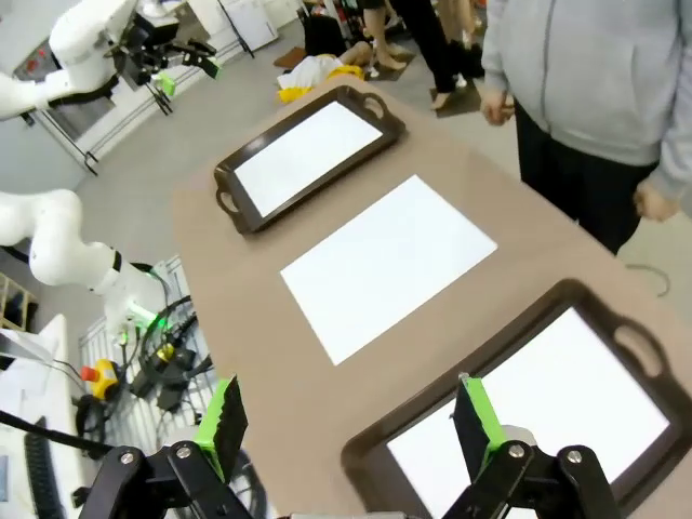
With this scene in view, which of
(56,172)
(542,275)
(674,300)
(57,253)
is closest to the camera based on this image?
(542,275)

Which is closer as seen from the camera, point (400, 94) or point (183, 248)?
point (183, 248)

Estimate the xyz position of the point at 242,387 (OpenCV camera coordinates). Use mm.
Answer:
(-166, 184, 580)

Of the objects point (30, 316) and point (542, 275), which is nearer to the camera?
point (542, 275)

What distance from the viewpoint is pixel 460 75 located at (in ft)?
6.87

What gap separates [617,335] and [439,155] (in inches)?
17.40

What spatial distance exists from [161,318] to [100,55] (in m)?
0.62

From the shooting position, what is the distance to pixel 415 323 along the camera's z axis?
53.5 centimetres

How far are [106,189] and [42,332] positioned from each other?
2.70 meters

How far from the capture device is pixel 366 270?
0.61 metres

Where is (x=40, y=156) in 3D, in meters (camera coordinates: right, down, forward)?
(-3.375, -1.254, 3.171)

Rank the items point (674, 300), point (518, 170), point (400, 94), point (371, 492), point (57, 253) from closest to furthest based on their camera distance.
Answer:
point (371, 492) → point (57, 253) → point (674, 300) → point (518, 170) → point (400, 94)

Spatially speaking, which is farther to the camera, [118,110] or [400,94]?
[118,110]

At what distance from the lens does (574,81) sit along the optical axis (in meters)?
0.49

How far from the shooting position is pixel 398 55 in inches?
96.00

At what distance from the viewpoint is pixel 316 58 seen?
2443 millimetres

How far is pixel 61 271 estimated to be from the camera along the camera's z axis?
64.9 cm

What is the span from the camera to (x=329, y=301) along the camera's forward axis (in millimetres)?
606

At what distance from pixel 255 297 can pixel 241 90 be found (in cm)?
306.8

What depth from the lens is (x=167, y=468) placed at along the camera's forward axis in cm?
9.1

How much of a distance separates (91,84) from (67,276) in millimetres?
394

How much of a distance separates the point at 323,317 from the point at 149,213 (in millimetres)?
2500

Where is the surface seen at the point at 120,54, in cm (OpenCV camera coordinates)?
(-36.6, -34.8, 48.1)
